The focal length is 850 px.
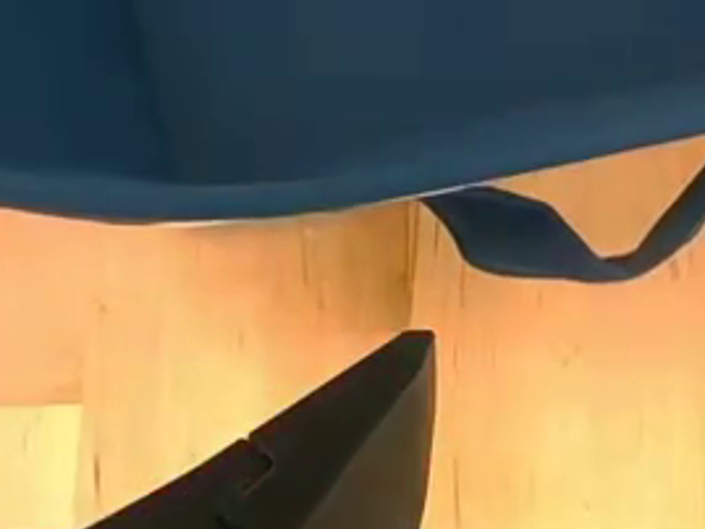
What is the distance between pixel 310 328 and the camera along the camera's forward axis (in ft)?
0.860

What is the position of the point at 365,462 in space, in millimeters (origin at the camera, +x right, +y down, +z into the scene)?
(1, 17, 74)

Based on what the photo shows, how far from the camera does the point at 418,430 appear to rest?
0.092 m

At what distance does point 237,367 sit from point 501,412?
79 mm

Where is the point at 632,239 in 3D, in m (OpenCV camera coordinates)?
(0.091, -0.008, 0.265)

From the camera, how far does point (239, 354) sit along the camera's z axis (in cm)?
26.1

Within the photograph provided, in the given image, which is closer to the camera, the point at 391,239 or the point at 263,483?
the point at 263,483

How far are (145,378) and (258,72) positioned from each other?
0.316ft

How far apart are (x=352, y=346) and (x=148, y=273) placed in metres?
0.063

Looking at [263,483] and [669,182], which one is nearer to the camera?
[263,483]

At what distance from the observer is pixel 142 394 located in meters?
0.260

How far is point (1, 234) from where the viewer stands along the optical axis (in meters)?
0.269

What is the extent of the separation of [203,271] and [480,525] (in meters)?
0.111

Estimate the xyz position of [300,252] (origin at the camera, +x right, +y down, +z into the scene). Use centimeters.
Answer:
(-1.4, -0.4, 26.6)

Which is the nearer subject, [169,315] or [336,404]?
[336,404]

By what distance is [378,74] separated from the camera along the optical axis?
269 mm

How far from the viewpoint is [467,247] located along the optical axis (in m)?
0.252

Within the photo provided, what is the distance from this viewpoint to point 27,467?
25.8cm

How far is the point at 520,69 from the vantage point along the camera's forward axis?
0.267 metres

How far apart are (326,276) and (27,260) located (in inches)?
3.29

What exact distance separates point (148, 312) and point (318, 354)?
5.0 centimetres
